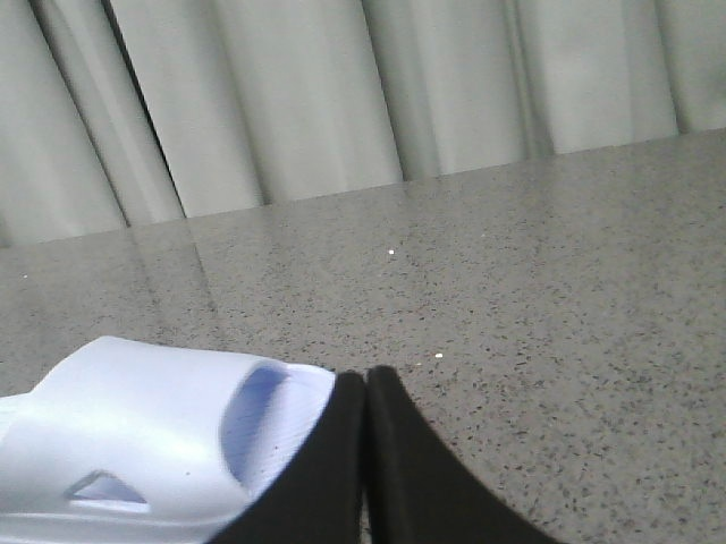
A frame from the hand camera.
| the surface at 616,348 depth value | 27 centimetres |
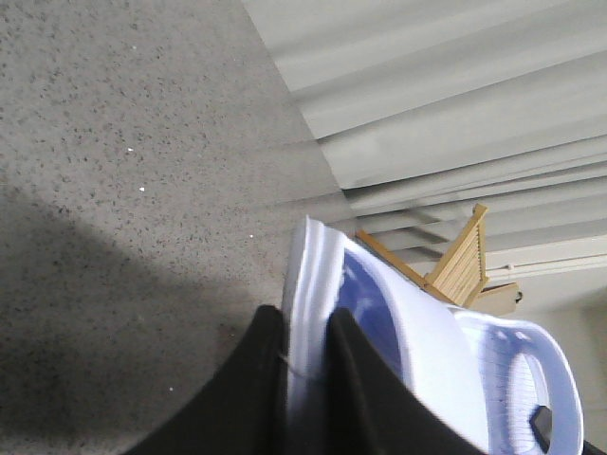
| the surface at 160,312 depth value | 32 centimetres |
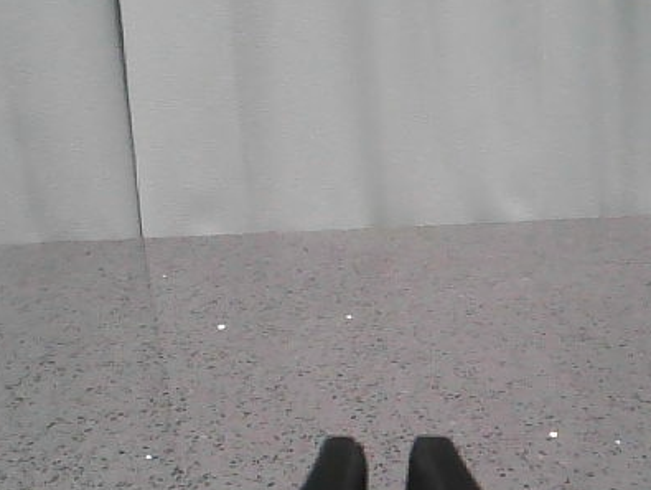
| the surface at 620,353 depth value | 40 centimetres |
